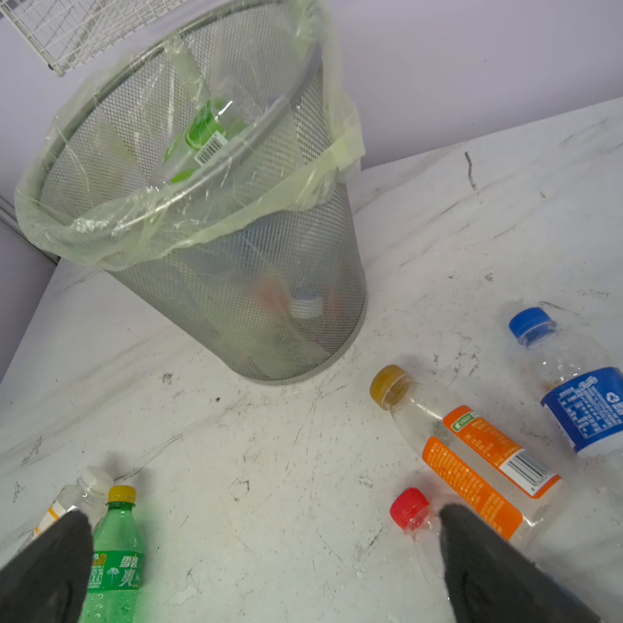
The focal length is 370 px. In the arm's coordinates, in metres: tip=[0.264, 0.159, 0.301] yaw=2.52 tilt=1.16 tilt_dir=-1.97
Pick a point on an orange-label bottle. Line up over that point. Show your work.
Orange-label bottle: pixel (474, 452)
Spot straight below the gripper: (413, 577)
Error right in the picture ≈ 0.068 m
Error up in the picture ≈ 0.070 m
Picture right, in the arm's axes = (cos(yaw), sin(yaw)) = (cos(2.52), sin(2.52)) = (-0.813, 0.582)
Picture up, in the arm's axes = (-sin(yaw), cos(yaw)) = (-0.582, -0.813)
Move = error right × picture right + error up × picture up = 0.068 × (-0.813, 0.582) + 0.070 × (-0.582, -0.813) = (-0.096, -0.017) m
Target = tip + move = (0.264, 0.159) + (-0.096, -0.017) = (0.168, 0.142) m
Length of the move = √((-0.096)² + (-0.017)²) = 0.097 m
Lined up to begin with (within 0.02 m)? 0.097 ≥ 0.02, so no
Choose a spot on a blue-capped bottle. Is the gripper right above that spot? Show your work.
Blue-capped bottle: pixel (592, 407)
Spot straight below the gripper: (413, 577)
Error right in the picture ≈ 0.152 m
Error up in the picture ≈ 0.089 m
Picture right, in the arm's axes = (cos(yaw), sin(yaw)) = (cos(2.52), sin(2.52)) = (-0.813, 0.582)
Picture up, in the arm's axes = (-sin(yaw), cos(yaw)) = (-0.582, -0.813)
Move = error right × picture right + error up × picture up = 0.152 × (-0.813, 0.582) + 0.089 × (-0.582, -0.813) = (-0.175, 0.016) m
Target = tip + move = (0.264, 0.159) + (-0.175, 0.016) = (0.089, 0.175) m
Length of the move = √((-0.175)² + 0.016²) = 0.176 m
Lined up (within 0.02 m)? 0.176 ≥ 0.02, so no
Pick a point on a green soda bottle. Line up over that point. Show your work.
Green soda bottle: pixel (115, 565)
Spot straight below the gripper: (413, 577)
Error right in the picture ≈ -0.273 m
Error up in the picture ≈ 0.016 m
Picture right, in the arm's axes = (cos(yaw), sin(yaw)) = (cos(2.52), sin(2.52)) = (-0.813, 0.582)
Picture up, in the arm's axes = (-sin(yaw), cos(yaw)) = (-0.582, -0.813)
Move = error right × picture right + error up × picture up = -0.273 × (-0.813, 0.582) + 0.016 × (-0.582, -0.813) = (0.213, -0.172) m
Target = tip + move = (0.264, 0.159) + (0.213, -0.172) = (0.477, -0.013) m
Length of the move = √(0.213² + (-0.172)²) = 0.274 m
Lined up to begin with (within 0.02 m)? 0.274 ≥ 0.02, so no
